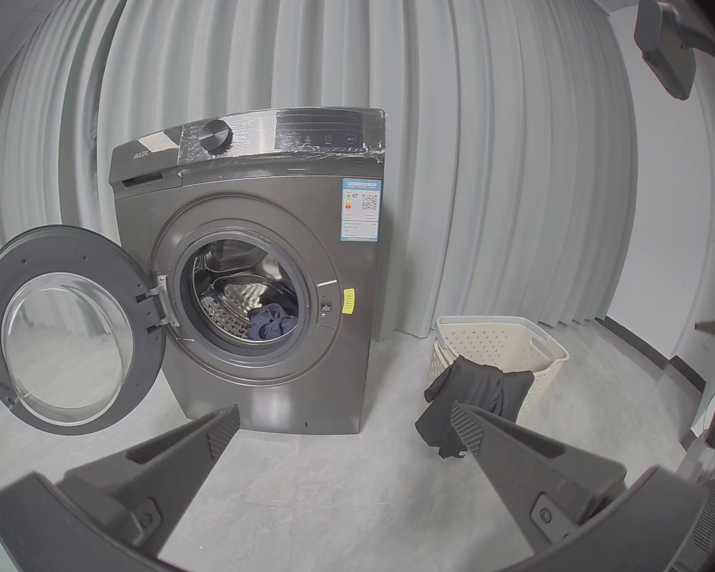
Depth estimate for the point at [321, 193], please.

37.2 cm

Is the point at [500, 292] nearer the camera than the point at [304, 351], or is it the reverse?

the point at [304, 351]

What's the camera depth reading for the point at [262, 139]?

32.3 cm

